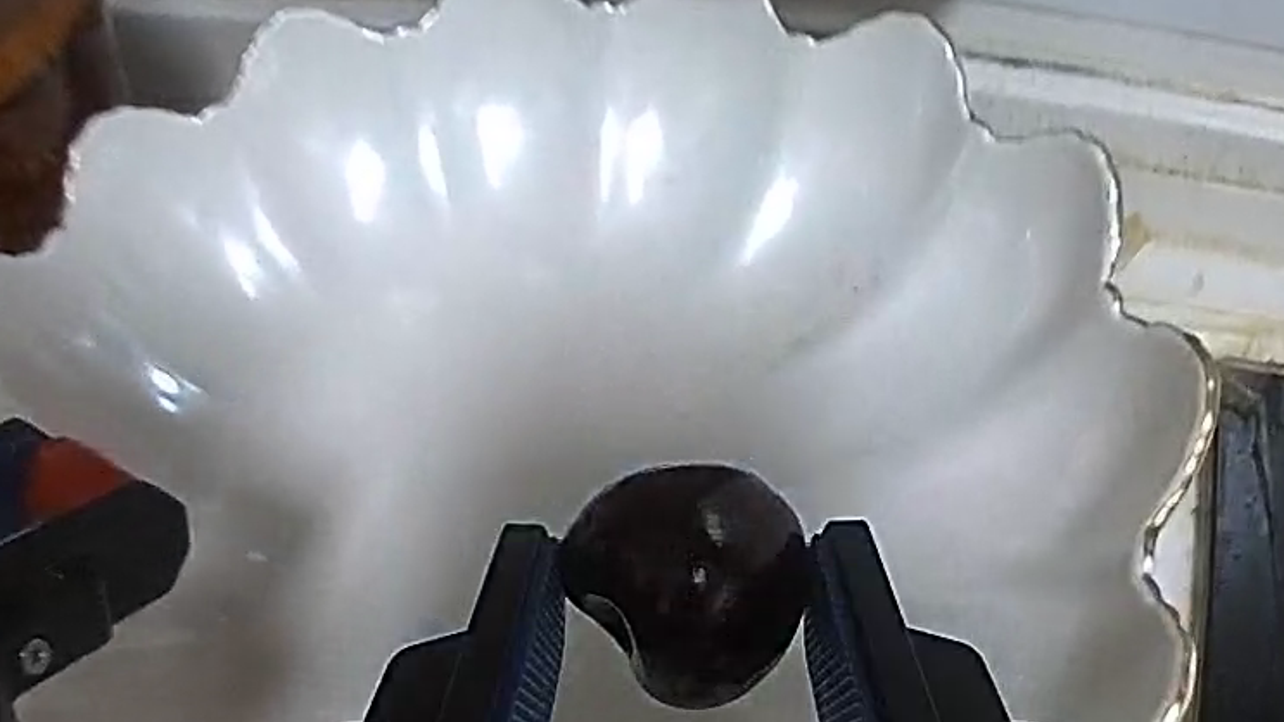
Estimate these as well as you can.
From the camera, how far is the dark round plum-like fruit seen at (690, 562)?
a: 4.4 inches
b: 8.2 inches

a

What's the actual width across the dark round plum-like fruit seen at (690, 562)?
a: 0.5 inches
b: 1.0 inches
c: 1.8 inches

b

